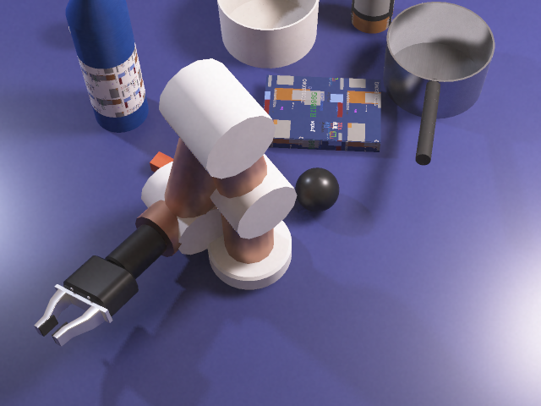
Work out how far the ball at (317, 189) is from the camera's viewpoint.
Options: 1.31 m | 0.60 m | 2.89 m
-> 1.31 m
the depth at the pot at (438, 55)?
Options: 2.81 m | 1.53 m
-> 1.53 m
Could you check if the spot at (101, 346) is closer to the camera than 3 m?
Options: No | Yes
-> Yes
